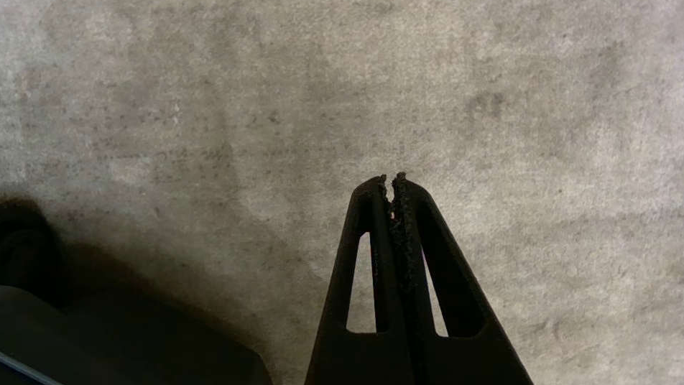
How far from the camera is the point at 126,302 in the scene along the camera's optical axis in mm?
415

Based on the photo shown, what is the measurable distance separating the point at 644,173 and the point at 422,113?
0.217 meters

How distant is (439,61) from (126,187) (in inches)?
11.93

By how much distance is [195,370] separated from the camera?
1.194 ft

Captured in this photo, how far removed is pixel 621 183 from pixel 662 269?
0.366 ft

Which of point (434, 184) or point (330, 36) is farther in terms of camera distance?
point (434, 184)

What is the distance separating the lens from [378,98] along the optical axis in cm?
40.8

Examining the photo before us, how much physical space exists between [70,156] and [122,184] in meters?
0.050

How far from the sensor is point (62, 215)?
44.8 cm

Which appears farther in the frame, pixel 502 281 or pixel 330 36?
pixel 502 281

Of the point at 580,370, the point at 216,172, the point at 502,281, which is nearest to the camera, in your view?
the point at 216,172

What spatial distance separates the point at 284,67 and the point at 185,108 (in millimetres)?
94

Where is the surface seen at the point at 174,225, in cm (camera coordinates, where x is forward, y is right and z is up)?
(45.1, -16.0, -3.1)

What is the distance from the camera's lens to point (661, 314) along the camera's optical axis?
1.587ft

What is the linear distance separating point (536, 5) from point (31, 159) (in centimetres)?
45.8

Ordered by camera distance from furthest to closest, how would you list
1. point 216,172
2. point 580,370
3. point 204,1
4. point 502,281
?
point 580,370, point 502,281, point 216,172, point 204,1

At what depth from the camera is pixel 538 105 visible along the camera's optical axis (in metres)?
0.408

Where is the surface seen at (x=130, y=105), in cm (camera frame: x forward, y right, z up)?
(41.2, -18.3, 7.6)

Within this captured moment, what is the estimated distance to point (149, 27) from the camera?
39.0 centimetres

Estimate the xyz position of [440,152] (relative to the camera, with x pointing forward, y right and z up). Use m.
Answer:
(0.423, 0.090, 0.036)

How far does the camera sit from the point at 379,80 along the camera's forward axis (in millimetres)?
403

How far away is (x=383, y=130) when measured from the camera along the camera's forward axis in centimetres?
41.7
